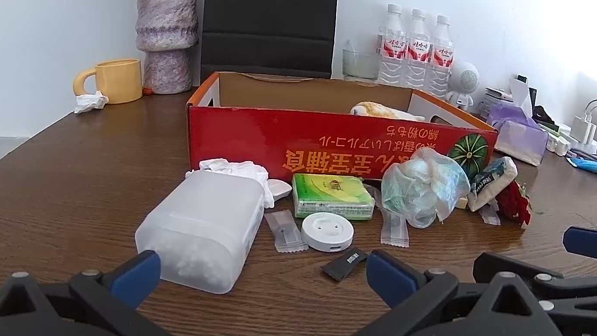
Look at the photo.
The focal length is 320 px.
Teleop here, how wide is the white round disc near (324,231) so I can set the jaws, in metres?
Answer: About 0.040 m
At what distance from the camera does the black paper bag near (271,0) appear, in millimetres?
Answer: About 551 mm
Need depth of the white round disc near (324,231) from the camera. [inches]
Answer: About 9.4 in
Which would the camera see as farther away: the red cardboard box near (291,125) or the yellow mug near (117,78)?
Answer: The yellow mug
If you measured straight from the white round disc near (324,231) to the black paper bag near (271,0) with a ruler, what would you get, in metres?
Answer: About 0.485 m
